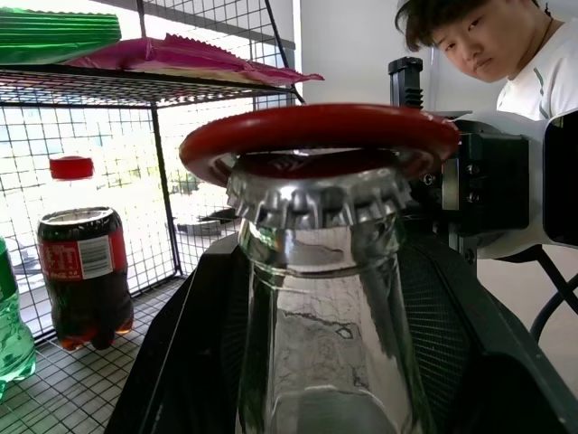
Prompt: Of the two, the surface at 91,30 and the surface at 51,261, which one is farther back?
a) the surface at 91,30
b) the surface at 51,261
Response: b

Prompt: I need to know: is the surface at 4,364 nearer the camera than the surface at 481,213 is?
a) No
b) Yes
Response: a

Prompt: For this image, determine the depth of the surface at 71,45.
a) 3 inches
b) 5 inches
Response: b

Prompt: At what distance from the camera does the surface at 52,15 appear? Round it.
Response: 5 inches

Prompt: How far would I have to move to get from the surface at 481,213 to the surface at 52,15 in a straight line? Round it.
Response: 7 inches

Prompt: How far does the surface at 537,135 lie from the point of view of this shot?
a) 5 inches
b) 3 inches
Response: a

